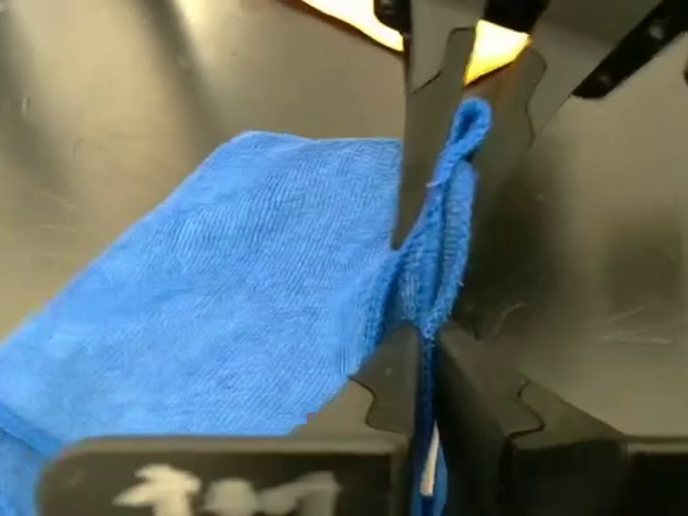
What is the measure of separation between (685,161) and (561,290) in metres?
0.078

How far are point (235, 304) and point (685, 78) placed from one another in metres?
0.163

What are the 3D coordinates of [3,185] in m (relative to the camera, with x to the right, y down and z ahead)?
(-0.160, -0.034, 0.230)

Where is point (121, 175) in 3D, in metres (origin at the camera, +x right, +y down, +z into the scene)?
(-0.101, -0.038, 0.219)

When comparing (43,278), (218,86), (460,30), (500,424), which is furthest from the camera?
(218,86)

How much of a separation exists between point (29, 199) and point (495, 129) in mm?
211

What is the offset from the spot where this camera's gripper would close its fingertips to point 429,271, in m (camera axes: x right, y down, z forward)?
(0.002, -0.016, 0.002)

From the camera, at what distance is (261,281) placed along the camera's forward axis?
0.517ft

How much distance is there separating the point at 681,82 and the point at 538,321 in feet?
0.452

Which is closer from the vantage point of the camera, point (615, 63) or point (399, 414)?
point (399, 414)

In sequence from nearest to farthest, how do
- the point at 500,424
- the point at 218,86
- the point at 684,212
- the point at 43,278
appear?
the point at 500,424, the point at 684,212, the point at 43,278, the point at 218,86

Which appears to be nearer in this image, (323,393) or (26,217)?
(323,393)

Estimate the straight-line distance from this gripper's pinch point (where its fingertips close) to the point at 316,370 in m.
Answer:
0.040

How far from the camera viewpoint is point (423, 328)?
0.331 ft

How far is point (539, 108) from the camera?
0.103 metres

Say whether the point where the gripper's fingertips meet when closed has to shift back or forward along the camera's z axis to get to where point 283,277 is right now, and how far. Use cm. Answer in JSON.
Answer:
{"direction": "forward", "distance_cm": 4.8}

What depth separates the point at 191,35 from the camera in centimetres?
28.3

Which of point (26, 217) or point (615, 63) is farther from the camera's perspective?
point (26, 217)

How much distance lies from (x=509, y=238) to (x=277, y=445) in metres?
0.143

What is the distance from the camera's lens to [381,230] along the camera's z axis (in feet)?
0.501

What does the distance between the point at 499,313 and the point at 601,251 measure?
0.140 ft

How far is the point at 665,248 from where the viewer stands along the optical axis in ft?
0.483

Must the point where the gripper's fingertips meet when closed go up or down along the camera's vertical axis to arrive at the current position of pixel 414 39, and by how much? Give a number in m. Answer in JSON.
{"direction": "up", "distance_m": 0.070}

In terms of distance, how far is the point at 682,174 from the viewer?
0.163m

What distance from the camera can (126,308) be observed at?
160 millimetres

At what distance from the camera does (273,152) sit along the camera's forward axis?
184 millimetres

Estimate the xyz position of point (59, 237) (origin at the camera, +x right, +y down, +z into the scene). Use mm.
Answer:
(-119, -9, 203)
